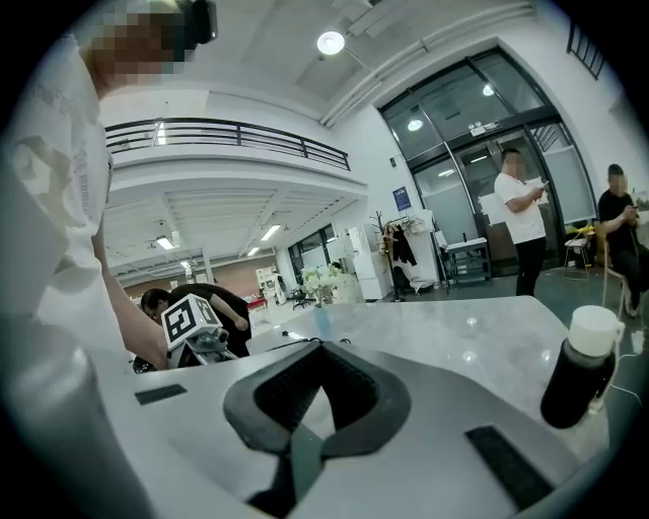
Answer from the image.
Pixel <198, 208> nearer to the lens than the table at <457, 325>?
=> No
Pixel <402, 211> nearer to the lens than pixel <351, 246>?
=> Yes
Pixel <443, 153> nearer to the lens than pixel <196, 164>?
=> No
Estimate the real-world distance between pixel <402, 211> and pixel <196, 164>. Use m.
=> 3.07
